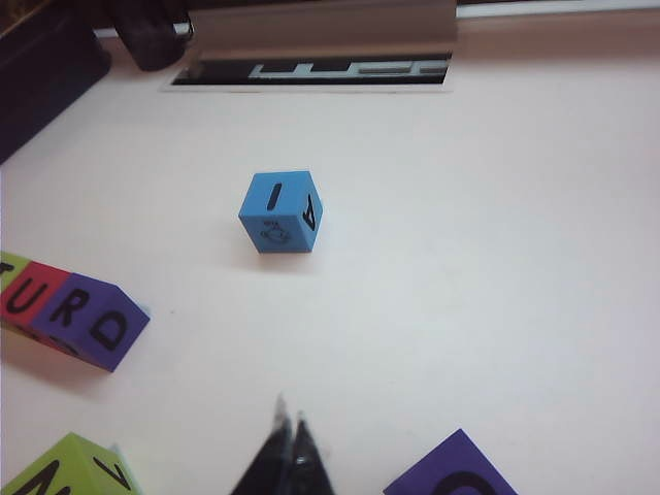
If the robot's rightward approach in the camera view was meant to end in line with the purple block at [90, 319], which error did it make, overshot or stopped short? Overshot
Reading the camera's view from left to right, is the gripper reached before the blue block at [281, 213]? No
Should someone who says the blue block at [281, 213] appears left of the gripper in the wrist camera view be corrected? No
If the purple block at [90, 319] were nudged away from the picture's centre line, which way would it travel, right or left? Left
